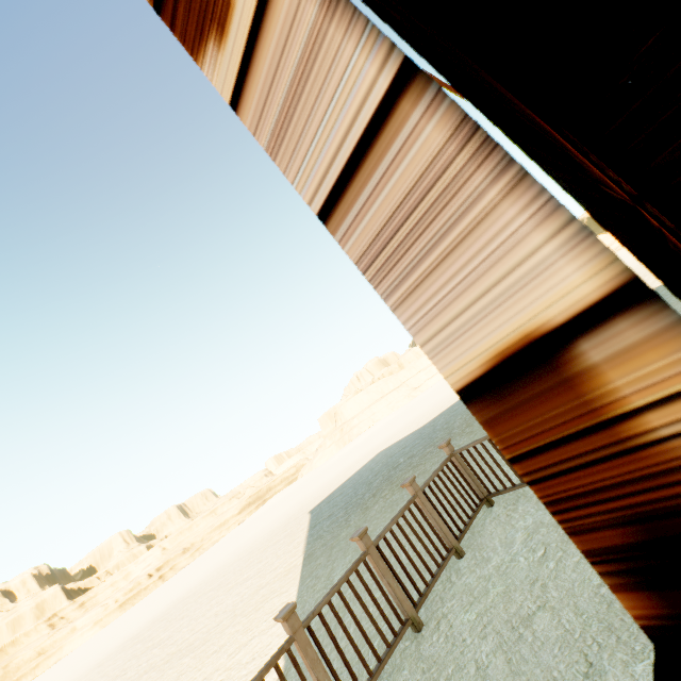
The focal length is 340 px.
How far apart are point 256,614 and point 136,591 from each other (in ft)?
285

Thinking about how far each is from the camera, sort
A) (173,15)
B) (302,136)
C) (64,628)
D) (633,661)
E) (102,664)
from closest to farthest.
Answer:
(302,136) < (173,15) < (633,661) < (102,664) < (64,628)

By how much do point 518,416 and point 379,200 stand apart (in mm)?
284

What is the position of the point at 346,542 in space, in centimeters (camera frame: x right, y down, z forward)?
(14, 468, 791)

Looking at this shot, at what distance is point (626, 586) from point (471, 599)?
12.3 feet

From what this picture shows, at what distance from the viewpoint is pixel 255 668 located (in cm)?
493

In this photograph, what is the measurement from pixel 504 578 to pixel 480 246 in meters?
3.93

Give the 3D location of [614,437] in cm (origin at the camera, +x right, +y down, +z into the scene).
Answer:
(24, 9, 30)

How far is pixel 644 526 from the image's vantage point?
1.01ft

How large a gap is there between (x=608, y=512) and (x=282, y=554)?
13.7 m

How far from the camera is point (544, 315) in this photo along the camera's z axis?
316mm

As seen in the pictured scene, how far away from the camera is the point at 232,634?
7168 millimetres

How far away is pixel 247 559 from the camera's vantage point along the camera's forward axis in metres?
17.0

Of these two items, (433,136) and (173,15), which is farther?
(173,15)

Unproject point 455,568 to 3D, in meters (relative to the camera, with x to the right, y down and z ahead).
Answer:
(1.31, 2.60, 3.88)

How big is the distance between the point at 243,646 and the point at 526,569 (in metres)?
5.69

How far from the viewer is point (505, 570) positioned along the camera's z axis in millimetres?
3271

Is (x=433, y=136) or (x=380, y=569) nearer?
(x=433, y=136)

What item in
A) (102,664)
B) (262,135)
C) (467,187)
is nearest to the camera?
(467,187)

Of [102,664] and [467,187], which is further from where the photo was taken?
[102,664]

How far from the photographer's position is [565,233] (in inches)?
11.4

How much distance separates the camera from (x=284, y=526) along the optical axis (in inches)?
769

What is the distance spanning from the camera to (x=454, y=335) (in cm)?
38
